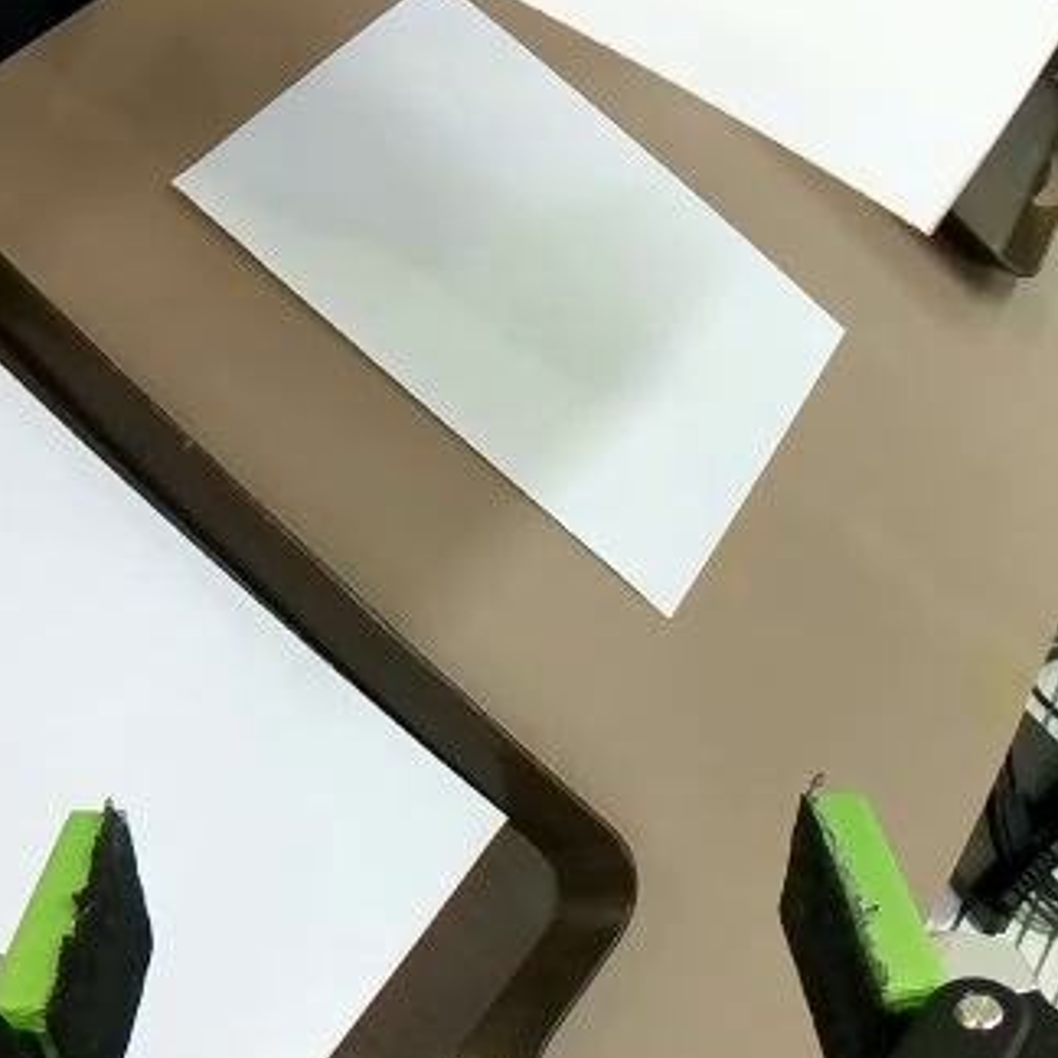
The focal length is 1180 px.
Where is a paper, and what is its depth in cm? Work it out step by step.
Position in the image: (432, 191)
Edge pixels: (307, 78), (756, 473)
Size in the image = sqrt((756 - 307)^2 + (473 - 78)^2) = 598 px
Physical size: about 29.1 cm
Distance from the camera = focal length * physical size / size in the image = 1180 * 29.1 / 598 = 57.4 cm
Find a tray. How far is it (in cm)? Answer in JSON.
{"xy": [514, 945], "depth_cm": 43.5}
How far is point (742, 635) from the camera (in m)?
0.526
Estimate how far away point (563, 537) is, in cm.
51.0
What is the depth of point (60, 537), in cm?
43.0
